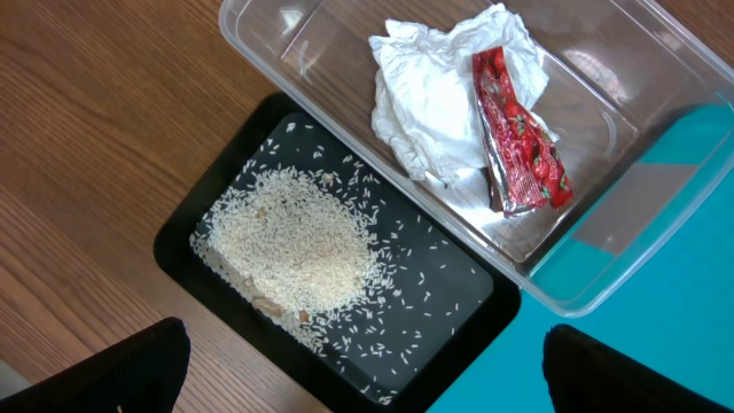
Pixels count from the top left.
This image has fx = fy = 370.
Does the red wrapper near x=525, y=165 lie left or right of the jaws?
Right
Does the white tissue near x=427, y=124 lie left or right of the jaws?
Right
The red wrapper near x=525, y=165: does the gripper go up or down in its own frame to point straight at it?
Down
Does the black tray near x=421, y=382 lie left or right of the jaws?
Right
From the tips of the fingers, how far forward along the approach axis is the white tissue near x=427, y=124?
232 millimetres
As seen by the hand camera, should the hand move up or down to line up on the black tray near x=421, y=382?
Down
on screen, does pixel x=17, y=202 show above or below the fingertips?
Above
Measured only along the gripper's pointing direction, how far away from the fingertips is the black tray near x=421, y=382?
169 millimetres
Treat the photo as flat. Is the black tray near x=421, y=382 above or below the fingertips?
Below
